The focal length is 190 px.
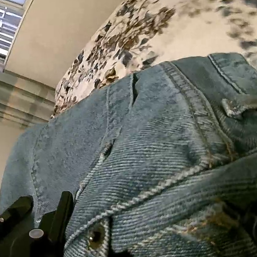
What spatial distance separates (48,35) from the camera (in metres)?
1.211

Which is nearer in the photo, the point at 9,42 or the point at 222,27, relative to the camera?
the point at 222,27

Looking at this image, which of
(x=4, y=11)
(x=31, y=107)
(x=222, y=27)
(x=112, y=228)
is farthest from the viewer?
(x=31, y=107)

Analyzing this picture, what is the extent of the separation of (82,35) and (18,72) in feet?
2.213

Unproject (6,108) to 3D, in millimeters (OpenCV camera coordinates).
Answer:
(-1184, -226, 1582)

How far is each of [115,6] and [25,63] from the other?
88.2 centimetres

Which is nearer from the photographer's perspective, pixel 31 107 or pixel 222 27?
pixel 222 27

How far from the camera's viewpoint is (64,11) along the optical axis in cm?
107.6

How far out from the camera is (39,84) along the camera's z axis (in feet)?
5.117

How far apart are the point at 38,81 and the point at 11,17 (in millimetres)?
677

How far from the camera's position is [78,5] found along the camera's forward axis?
1060mm

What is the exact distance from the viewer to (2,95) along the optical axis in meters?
1.450

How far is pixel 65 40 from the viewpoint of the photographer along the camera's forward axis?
126.6 cm

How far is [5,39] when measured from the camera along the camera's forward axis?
1.349 metres

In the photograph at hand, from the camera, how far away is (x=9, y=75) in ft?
4.509

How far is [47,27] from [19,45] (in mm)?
286

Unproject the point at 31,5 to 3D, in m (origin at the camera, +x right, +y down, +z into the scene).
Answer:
(-0.611, -0.892, 0.990)

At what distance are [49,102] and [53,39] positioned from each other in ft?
2.012

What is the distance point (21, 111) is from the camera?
1645 mm

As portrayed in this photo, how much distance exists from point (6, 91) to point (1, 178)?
2.796ft

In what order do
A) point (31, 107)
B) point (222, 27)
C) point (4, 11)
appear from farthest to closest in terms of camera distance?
point (31, 107) > point (4, 11) > point (222, 27)

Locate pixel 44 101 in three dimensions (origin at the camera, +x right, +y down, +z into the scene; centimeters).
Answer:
(-75.8, -26.5, 159.9)

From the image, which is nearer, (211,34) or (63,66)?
(211,34)
